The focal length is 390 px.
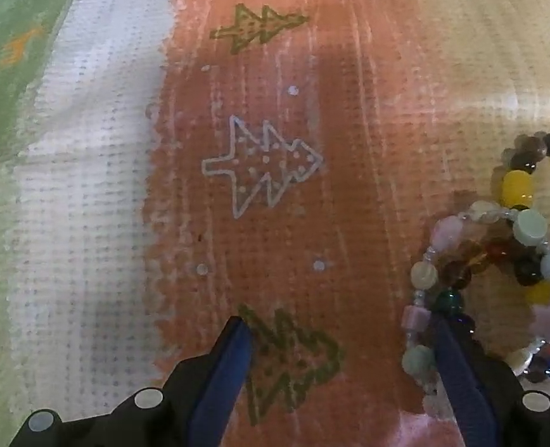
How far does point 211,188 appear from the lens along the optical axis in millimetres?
134

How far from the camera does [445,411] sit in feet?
0.339

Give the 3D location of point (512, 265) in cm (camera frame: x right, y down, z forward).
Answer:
(7.8, 1.4, 11.2)

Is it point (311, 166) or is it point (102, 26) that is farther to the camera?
point (102, 26)

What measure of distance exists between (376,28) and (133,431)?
0.537 ft

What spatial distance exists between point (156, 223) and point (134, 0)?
12.1 centimetres

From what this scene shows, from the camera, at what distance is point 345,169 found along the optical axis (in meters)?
0.131

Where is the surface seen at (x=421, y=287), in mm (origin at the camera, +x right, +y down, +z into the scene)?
(47, 21, 117)

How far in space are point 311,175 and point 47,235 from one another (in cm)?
10.4

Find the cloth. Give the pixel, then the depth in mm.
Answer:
(335, 64), 143 mm

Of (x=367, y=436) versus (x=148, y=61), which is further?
(x=148, y=61)

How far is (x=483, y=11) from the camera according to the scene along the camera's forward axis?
0.471 ft

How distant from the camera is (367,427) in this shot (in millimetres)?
106

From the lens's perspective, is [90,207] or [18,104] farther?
[18,104]

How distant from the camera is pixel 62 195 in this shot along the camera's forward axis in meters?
0.137

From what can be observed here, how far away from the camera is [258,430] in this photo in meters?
0.108

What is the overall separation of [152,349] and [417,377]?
85mm

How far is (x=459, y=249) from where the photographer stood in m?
0.119
